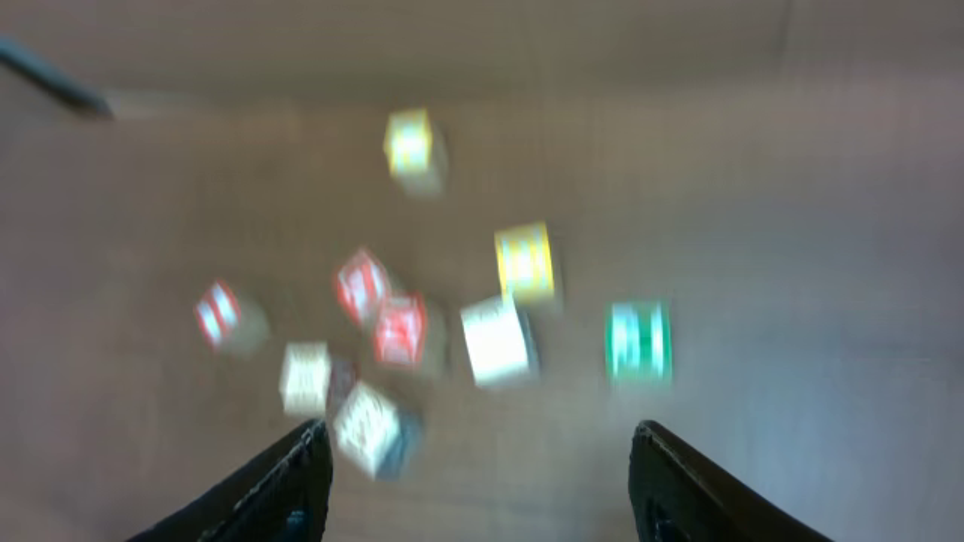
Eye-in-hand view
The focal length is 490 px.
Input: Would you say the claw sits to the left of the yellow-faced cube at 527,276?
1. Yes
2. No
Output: 1
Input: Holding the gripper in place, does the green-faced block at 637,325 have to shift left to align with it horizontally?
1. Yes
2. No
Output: 1
